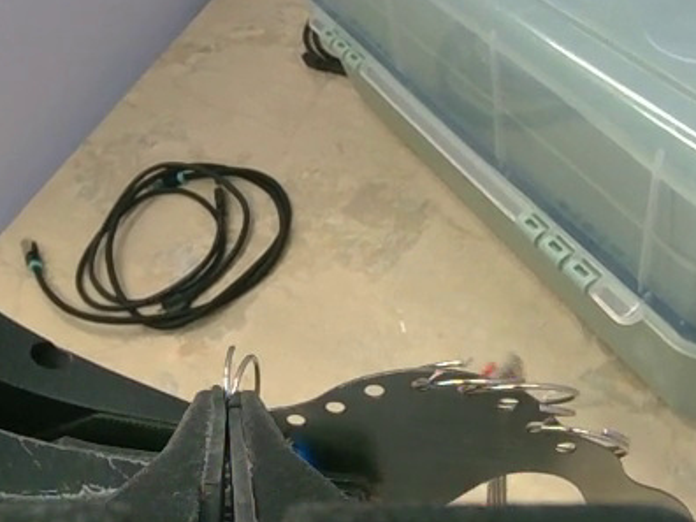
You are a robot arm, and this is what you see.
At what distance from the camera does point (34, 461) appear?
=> approximately 0.149 metres
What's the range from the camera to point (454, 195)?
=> approximately 0.603 metres
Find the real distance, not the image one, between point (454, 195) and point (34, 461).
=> approximately 0.485 metres
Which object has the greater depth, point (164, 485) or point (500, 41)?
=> point (500, 41)
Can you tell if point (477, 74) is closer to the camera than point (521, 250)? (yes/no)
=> yes
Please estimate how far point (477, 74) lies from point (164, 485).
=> approximately 0.369 metres
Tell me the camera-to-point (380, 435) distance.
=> approximately 0.166 metres
